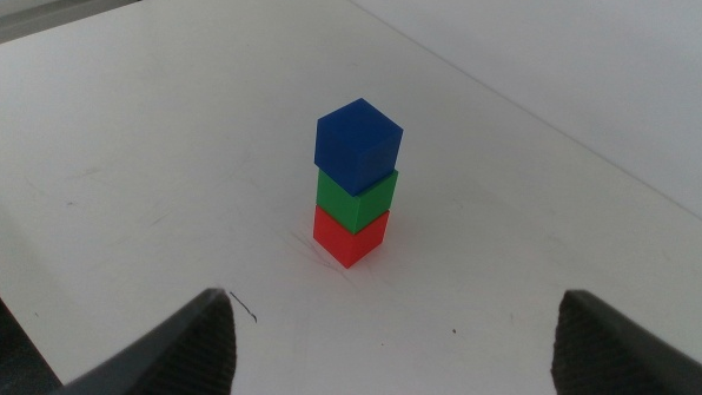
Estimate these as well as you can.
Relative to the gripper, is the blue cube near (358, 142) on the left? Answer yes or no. yes
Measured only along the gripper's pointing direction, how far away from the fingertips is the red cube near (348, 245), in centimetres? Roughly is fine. Roughly 34 centimetres ahead of the tips.
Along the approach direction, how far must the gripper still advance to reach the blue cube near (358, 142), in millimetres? It's 300 millimetres.
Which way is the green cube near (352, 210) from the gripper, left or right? Looks like left.
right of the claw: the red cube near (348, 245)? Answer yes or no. no
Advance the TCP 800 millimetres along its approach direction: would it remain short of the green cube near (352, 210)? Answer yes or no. no
